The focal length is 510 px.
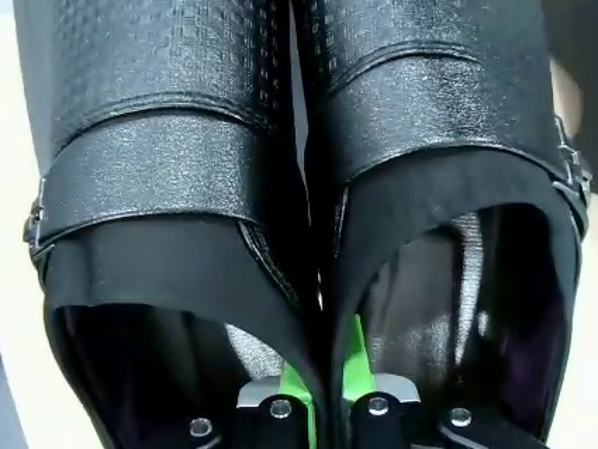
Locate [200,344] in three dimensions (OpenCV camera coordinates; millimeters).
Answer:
(-29, 35, 146)

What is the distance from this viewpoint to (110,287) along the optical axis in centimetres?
9.7

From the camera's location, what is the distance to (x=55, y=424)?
344mm

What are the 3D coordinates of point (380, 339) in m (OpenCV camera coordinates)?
(0.023, 0.033, 0.143)

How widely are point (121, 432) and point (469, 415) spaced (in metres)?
0.090

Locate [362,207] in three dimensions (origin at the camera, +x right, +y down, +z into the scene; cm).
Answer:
(1.4, -0.4, 11.1)

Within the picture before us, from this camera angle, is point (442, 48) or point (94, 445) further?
point (94, 445)

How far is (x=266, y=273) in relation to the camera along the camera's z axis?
0.359ft

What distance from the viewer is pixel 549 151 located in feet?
0.359

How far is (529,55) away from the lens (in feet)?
0.383

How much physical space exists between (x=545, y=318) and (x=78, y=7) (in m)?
0.148

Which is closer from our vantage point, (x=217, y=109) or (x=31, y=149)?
(x=217, y=109)

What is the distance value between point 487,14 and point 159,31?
0.266 ft

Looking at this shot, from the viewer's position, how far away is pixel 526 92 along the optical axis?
0.112 metres

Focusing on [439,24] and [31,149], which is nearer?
[439,24]

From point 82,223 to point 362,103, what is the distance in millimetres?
68

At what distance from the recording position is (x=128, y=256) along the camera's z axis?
0.099 m

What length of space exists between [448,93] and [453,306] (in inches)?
2.54

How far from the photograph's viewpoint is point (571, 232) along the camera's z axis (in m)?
0.109

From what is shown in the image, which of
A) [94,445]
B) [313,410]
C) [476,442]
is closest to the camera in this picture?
[476,442]

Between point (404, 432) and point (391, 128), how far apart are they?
0.066 m

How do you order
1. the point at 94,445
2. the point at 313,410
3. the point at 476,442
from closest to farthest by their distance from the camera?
the point at 476,442
the point at 313,410
the point at 94,445

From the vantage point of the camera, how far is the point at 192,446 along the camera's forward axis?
10.1 cm
